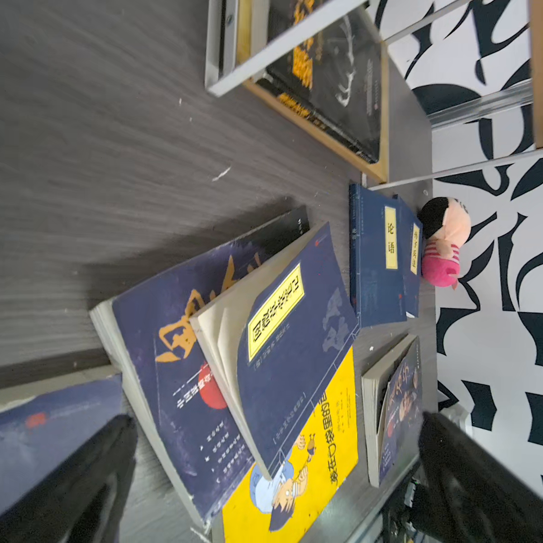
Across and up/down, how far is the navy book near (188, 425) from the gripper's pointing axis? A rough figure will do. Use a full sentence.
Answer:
The alignment correction needed for the navy book near (188, 425) in the gripper's frame is 54 mm to the left and 87 mm down.
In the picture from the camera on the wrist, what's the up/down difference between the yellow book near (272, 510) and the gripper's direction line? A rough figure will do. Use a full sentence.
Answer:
Looking through the wrist camera, the vertical separation between the gripper's forward line and the yellow book near (272, 510) is 211 mm down.
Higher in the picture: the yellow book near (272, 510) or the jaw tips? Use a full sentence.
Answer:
In the picture, the jaw tips appear higher than the yellow book near (272, 510).
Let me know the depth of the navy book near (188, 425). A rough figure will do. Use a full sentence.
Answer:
From the lens, the navy book near (188, 425) is about 193 mm away.
